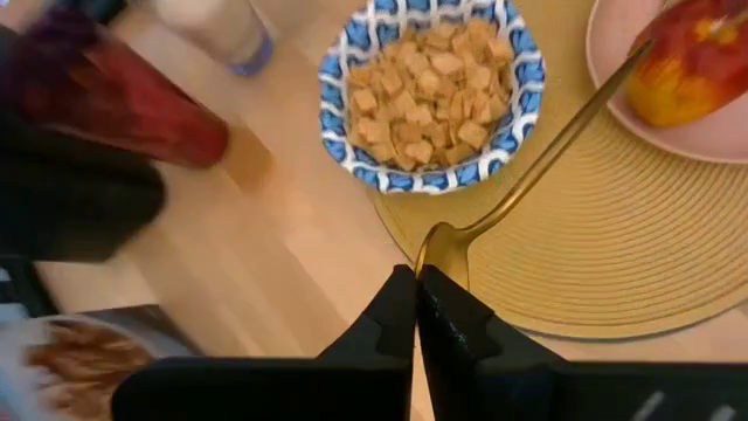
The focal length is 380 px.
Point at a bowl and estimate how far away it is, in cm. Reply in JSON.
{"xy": [380, 21], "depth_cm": 32.7}
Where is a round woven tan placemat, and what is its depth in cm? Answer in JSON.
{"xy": [611, 261], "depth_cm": 30.0}
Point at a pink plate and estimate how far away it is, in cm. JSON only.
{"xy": [710, 139], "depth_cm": 29.0}
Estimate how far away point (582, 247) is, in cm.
30.6
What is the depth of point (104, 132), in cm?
27.4
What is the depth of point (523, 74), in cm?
30.0
